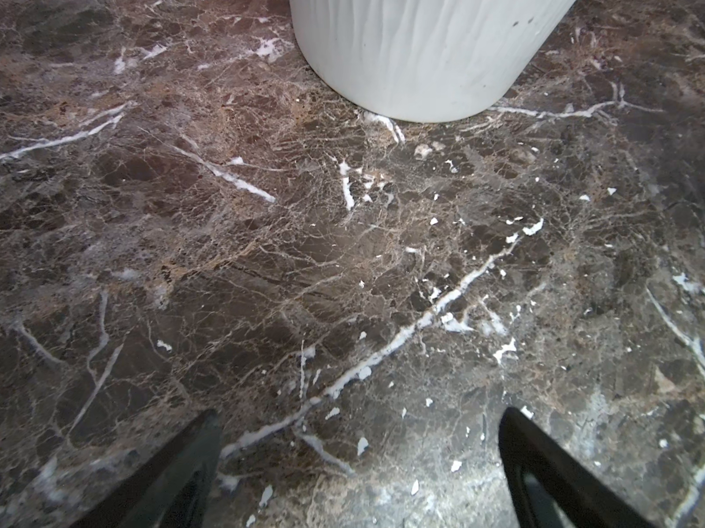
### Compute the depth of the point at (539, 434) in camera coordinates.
approximately 8.0 cm

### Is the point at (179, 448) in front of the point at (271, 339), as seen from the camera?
yes

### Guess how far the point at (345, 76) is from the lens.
approximately 22.6 cm

